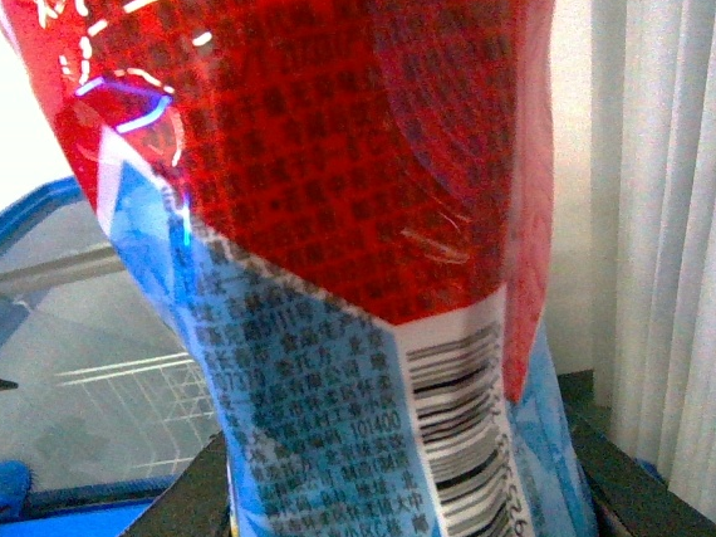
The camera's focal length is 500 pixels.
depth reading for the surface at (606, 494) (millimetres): 68
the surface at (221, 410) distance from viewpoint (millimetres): 63
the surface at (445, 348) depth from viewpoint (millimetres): 60
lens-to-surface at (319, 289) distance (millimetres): 59
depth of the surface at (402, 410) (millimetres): 61
